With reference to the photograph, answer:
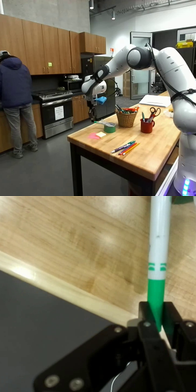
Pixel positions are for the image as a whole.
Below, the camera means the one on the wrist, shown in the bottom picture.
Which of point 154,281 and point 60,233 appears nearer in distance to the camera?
point 154,281

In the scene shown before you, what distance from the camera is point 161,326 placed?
161 mm

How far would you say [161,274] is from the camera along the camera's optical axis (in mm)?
151

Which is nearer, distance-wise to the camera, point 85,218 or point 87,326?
point 85,218

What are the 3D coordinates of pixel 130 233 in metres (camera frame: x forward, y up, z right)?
(0.191, 0.059, 0.032)

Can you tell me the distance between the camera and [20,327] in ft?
0.817

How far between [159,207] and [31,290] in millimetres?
159

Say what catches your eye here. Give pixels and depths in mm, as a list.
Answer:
- marker [160,242]: 144 mm

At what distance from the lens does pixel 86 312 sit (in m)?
0.234

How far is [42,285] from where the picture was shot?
8.81 inches

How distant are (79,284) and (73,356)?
0.127 m

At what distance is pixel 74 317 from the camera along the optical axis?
23.8 centimetres

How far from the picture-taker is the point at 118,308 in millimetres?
220

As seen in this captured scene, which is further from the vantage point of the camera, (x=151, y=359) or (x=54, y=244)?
(x=54, y=244)

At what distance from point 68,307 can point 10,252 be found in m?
0.082

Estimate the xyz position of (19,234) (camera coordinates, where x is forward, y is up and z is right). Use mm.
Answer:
(208, 59, -77)

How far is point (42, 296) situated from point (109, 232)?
10.3 cm

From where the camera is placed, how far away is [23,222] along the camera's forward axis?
0.203 m
